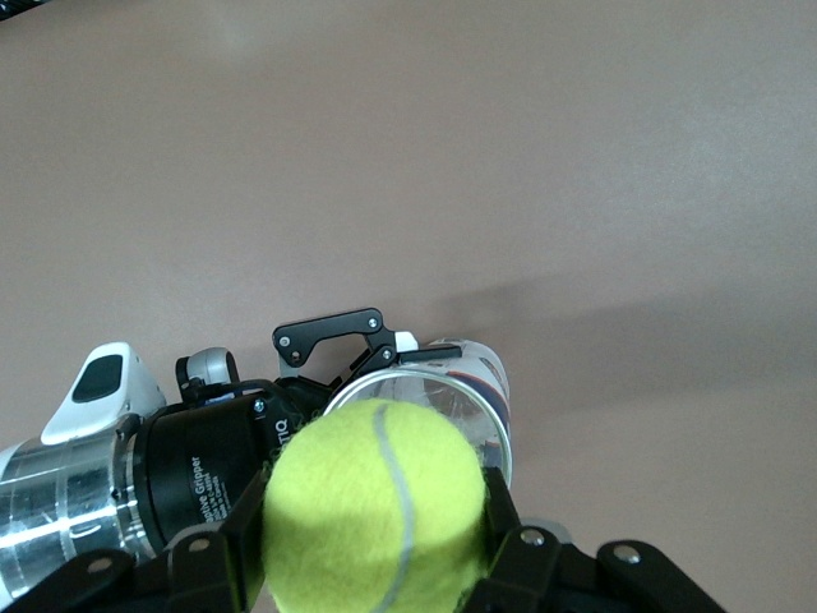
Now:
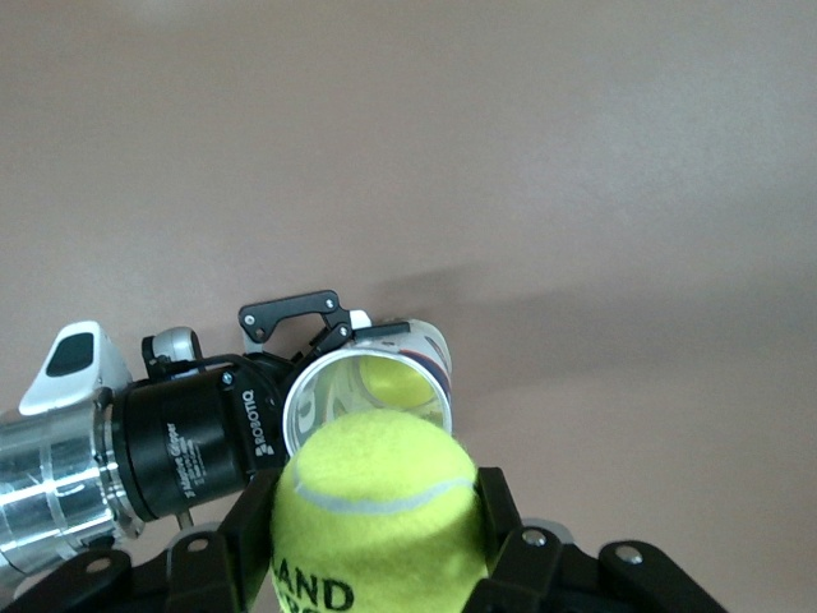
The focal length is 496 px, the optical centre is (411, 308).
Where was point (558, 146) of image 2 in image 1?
[643, 174]
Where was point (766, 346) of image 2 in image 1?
out of view
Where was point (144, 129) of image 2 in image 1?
[216, 162]
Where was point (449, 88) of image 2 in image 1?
[524, 115]
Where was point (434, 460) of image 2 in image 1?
moved
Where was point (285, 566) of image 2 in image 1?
moved
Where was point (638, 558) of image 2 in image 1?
on the gripper
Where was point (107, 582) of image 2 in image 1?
on the gripper
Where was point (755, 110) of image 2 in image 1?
out of view
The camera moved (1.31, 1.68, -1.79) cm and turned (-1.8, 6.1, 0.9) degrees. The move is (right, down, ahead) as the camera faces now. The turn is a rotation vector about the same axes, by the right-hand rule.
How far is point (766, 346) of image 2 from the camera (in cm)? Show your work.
Same point in image 1: out of view, so can't triangulate
Estimated depth ≈ 40.6 cm
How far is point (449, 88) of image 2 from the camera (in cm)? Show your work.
Same point in image 1: (524, 115)
Lens distortion: small
Without the rotation = (524, 115) rotated by (1.8, -6.1, -0.9) degrees = (468, 99)
Shift in x = 468 − 449 = 19 px
Pixels from centre = 468 − 411 = 57 px
Depth = (focal length × move right − pixels from centre × move ahead) / shift = (496 × 1.31 − 57 × (-1.79)) / 19 = (649.76 − (-102.03)) / 19 = 751.79 / 19 = 39.6 cm
